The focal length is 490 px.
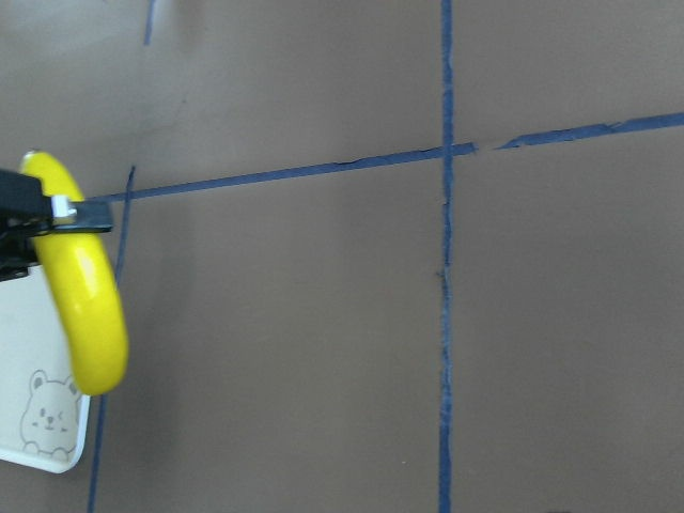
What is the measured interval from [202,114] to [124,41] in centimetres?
20.5

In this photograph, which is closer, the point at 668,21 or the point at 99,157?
the point at 668,21

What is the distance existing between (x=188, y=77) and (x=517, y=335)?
1.578 feet

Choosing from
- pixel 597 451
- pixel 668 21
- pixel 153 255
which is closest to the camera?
pixel 597 451

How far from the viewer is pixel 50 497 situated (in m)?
0.583

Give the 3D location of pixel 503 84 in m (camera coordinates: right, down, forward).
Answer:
(0.139, -0.147, 0.428)

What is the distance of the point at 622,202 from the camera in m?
0.372

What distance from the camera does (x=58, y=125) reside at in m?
0.708

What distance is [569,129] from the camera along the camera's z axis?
398 mm

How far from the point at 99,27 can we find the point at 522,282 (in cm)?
67.7

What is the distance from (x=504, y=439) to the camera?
0.379 metres

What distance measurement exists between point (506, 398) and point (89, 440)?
18.60 inches

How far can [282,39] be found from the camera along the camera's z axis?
1.800 ft

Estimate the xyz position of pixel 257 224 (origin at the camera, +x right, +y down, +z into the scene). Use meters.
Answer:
(-0.091, -0.031, 0.520)

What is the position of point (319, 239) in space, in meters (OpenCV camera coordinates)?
(-0.024, -0.015, 0.483)

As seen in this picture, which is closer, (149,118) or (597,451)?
(597,451)

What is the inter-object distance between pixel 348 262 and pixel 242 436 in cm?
20.1

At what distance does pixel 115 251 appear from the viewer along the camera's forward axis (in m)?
0.608

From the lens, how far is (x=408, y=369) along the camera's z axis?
0.421m

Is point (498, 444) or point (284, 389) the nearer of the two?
point (498, 444)

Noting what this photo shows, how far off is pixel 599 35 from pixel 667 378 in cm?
27.1

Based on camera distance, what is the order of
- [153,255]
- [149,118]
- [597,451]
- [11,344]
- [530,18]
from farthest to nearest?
[11,344] → [149,118] → [153,255] → [530,18] → [597,451]

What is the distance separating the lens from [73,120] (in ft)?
2.277
